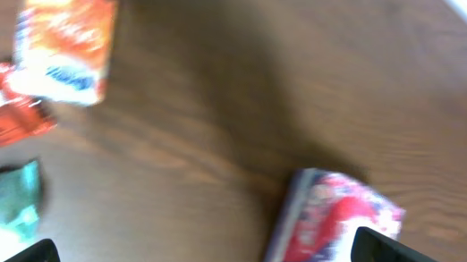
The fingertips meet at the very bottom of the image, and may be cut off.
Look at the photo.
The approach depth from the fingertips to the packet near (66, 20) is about 123 millimeters.
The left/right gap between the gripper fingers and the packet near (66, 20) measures 81 millimeters left.
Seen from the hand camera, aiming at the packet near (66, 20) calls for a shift up.
